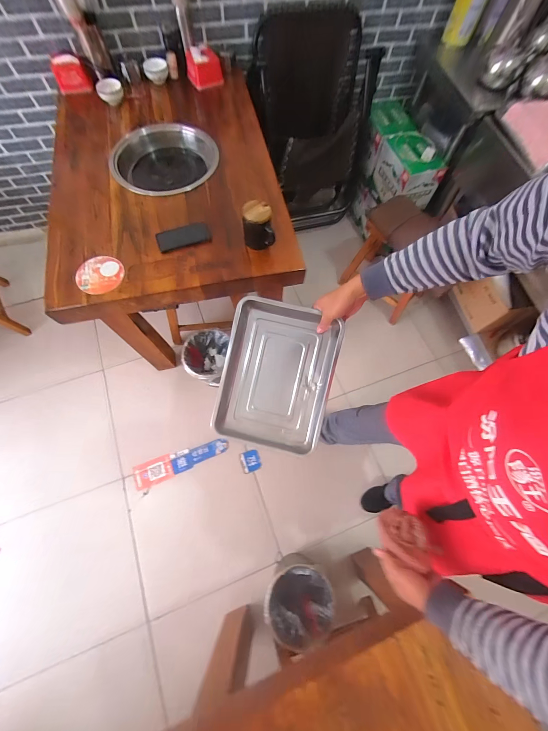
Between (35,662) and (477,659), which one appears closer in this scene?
(477,659)

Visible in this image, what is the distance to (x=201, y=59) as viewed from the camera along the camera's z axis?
121.3cm

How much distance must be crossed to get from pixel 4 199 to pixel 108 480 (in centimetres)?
177.6

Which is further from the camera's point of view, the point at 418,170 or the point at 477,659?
the point at 418,170

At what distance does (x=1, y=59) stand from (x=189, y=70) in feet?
2.458

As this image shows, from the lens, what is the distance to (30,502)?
1.349 meters

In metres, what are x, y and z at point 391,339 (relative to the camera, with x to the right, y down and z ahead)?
(0.763, -0.167, 1.737)

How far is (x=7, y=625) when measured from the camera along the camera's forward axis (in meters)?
1.182

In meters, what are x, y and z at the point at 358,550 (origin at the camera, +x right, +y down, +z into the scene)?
(0.404, 0.871, 1.249)

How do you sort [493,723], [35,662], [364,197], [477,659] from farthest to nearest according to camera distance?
[364,197], [35,662], [493,723], [477,659]

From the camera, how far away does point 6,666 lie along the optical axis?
1.115 m

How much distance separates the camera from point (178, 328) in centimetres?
151.3

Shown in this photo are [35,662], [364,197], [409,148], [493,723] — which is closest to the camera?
[493,723]

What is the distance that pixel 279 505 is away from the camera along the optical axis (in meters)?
1.340

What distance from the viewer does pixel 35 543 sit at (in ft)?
4.308

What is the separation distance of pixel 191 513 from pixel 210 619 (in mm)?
471

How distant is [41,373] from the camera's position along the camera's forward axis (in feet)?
5.712

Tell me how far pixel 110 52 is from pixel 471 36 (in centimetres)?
175.1

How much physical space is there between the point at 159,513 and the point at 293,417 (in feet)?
3.519

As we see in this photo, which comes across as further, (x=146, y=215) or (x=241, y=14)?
(x=241, y=14)

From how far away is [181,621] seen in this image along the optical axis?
119.2cm

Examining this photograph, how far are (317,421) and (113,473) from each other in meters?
1.261

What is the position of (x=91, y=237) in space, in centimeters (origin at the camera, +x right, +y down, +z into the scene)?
(-59.3, -41.7, 91.6)
